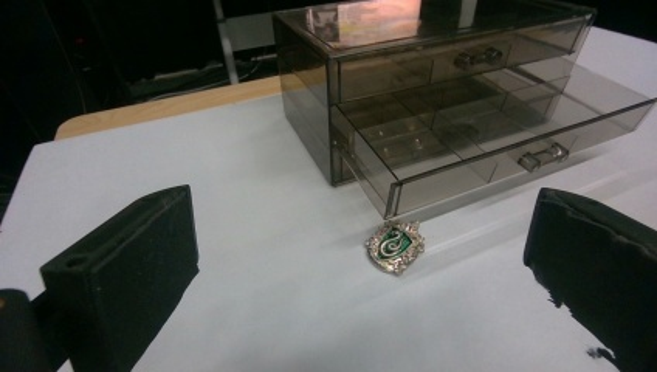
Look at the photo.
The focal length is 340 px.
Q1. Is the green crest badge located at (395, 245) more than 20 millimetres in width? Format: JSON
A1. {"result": true}

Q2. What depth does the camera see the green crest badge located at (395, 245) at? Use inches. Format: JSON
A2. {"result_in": 9}

